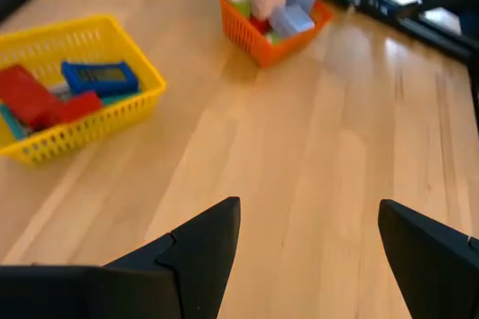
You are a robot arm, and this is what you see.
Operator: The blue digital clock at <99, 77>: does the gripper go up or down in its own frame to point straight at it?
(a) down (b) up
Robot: b
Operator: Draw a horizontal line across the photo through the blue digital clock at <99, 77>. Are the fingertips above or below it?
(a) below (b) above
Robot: a
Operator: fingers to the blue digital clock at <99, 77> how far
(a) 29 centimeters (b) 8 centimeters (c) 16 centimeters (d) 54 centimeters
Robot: a
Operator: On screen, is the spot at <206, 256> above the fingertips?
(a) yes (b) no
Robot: b
